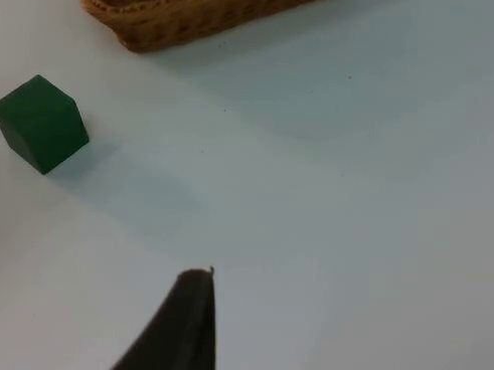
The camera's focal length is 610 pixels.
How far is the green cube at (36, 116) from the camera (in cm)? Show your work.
Actual size ≈ 6.9 cm
Edge pixels: (17, 87), (65, 159)
Size in pixels = √((65 - 17)² + (159 - 87)²) = 87 px
Depth = focal length × actual size / size in pixels = 610 × 6.9 / 87 = 48.4 cm
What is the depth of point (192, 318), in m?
0.096
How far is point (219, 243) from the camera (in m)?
0.451
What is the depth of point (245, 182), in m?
0.486
